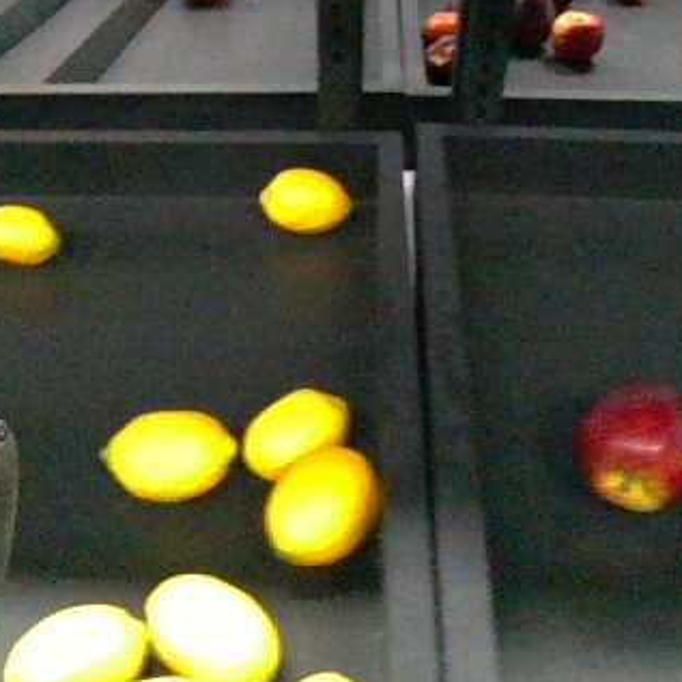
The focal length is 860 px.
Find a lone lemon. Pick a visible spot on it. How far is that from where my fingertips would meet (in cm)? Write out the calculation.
Where the fingertips would meet: pixel (364, 458), depth ≈ 10.0 cm
Lone lemon: pixel (16, 231), depth ≈ 84.4 cm
Forward = object depth - fingertip depth = 84.4 - 10.0 = 74.4 cm
Right of the fingertips ≈ -28.5 cm
Down from the fingertips ≈ -5.7 cm
Distance = √(forward² + right² + down²) = √(74.4² + (-28.5)² + (-5.7)²) = 79.9 cm
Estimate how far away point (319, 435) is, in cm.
59.8
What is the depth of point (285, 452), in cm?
59.1
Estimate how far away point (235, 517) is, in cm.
58.9
